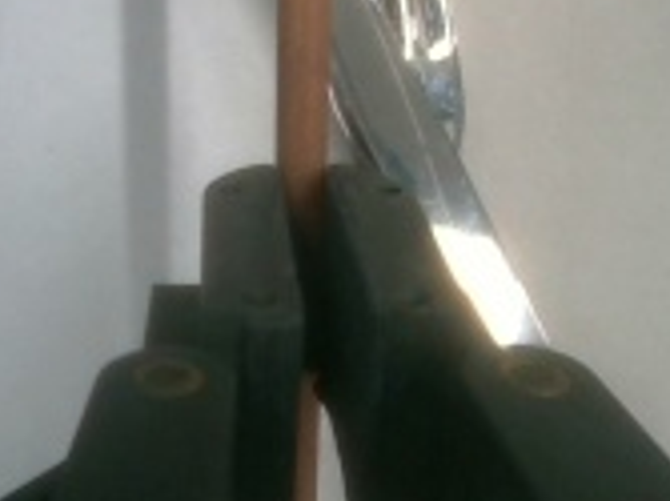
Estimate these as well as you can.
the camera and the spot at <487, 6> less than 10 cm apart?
No.
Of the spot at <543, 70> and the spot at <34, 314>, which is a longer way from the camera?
The spot at <543, 70>.
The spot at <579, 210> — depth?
16.5 cm.
